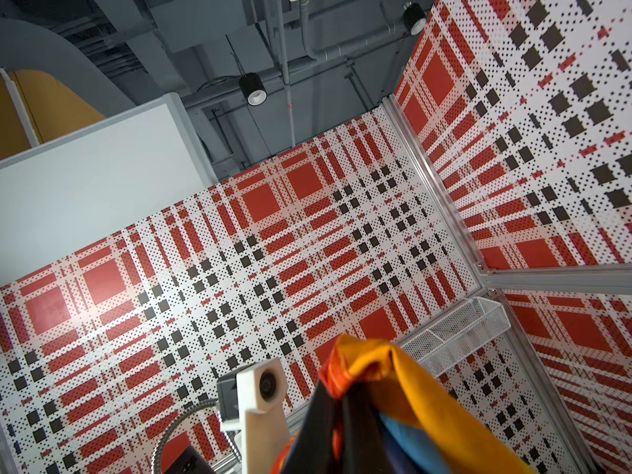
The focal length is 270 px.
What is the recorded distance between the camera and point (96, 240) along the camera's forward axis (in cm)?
67.5

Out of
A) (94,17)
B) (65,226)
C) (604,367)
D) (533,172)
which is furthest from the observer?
(94,17)

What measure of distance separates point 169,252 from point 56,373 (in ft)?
0.974

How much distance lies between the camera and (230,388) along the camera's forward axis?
219mm

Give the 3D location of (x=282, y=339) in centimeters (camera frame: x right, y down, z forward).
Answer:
(-7.0, 21.4, 60.6)

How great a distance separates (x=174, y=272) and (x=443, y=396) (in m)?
0.641

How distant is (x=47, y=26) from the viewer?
4.956ft

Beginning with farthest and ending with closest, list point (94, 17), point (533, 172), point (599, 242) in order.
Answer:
1. point (94, 17)
2. point (533, 172)
3. point (599, 242)

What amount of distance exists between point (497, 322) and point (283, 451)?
0.496m

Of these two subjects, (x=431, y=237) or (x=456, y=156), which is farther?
(x=431, y=237)

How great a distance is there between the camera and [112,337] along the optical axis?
0.602m

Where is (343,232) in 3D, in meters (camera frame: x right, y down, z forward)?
(0.071, -0.010, 0.639)

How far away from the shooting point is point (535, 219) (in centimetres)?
42.5

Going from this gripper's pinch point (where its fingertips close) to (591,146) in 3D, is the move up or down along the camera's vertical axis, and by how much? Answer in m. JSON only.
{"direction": "up", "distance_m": 0.156}

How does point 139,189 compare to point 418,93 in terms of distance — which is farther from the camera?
point 139,189

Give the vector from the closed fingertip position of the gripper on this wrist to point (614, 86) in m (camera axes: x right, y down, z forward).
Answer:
(0.319, -0.203, 0.161)

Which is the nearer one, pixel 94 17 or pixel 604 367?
pixel 604 367

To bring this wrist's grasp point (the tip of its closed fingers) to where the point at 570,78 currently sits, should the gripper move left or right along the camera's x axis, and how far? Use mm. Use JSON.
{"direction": "right", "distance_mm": 303}

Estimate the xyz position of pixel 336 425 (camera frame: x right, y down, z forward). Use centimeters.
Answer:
(0.6, 4.7, 7.2)

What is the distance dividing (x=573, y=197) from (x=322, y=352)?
528 millimetres

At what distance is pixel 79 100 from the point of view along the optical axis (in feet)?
4.810

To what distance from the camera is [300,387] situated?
1.947 ft

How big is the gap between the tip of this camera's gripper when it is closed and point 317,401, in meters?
0.019

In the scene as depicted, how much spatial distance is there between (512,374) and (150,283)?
0.859 meters

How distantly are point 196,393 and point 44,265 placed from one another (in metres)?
0.447

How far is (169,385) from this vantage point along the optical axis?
0.591 meters

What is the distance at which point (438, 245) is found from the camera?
641 mm
